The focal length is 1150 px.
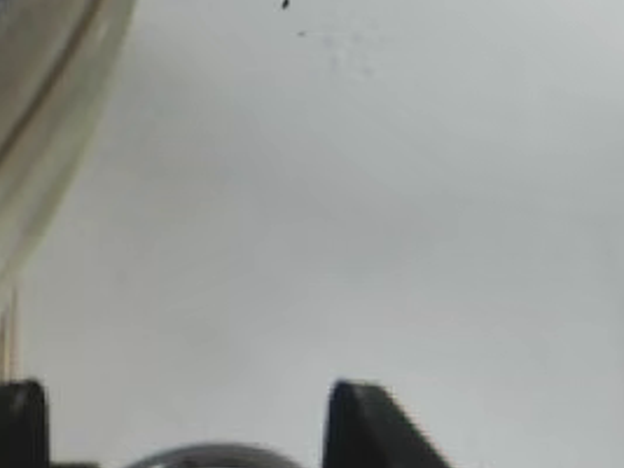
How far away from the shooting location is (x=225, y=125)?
30.7 cm

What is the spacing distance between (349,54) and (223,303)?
0.08 metres

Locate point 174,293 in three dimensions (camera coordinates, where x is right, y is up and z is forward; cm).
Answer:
(-3.6, -1.6, 30.4)

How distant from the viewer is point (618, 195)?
34.4 cm

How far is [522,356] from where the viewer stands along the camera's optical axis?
33.6 cm

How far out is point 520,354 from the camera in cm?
33.6

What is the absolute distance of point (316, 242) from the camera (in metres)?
0.32

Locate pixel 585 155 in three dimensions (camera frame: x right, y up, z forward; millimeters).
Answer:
(77, 23, 341)

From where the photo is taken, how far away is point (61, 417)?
0.971ft

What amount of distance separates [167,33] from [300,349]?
9.2 centimetres

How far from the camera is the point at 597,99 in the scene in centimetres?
34.2

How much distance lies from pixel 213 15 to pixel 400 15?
5.3 centimetres

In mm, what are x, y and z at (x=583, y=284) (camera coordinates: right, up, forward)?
(76, -14, 342)

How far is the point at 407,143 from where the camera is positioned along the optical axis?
324 millimetres

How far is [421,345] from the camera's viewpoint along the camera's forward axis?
1.072ft

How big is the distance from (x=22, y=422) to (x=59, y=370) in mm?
195

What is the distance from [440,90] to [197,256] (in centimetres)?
8.3

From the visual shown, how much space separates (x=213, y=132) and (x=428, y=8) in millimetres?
71
